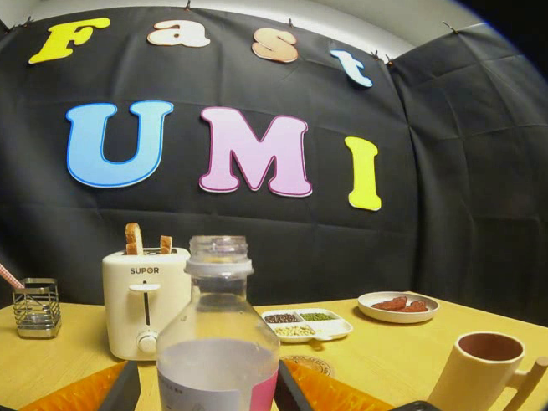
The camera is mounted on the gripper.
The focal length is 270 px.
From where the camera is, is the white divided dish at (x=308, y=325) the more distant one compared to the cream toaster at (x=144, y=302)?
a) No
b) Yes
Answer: b) Yes
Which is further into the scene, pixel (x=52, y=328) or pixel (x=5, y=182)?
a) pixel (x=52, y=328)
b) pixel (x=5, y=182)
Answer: b) pixel (x=5, y=182)
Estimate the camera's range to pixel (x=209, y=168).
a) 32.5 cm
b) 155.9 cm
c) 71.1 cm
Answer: c) 71.1 cm
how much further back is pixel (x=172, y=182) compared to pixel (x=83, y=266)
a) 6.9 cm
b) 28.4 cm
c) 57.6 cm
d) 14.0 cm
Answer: d) 14.0 cm
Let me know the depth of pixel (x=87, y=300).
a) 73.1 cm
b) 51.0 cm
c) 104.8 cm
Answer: b) 51.0 cm
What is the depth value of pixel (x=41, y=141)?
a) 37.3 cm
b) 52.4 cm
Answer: b) 52.4 cm
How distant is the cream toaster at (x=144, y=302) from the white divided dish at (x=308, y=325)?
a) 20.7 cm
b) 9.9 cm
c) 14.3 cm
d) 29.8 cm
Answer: d) 29.8 cm
